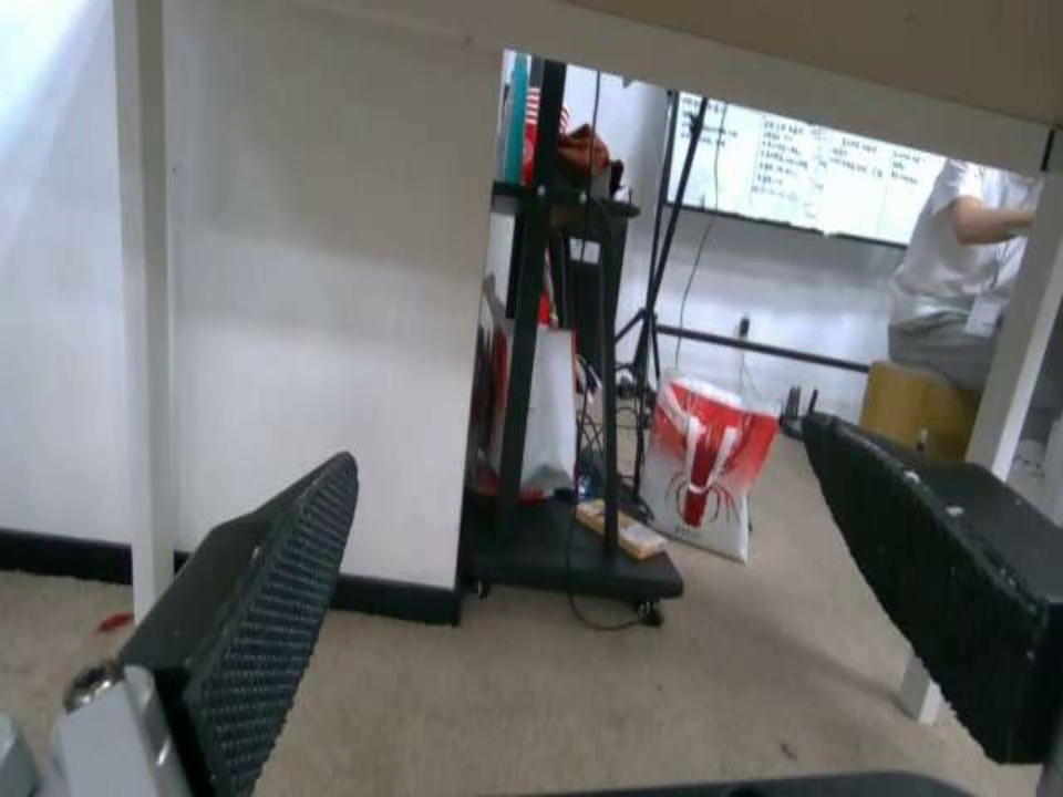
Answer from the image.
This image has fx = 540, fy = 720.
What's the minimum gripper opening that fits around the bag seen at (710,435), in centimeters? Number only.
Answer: 26.0
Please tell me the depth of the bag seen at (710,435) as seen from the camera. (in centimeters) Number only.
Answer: 130.9
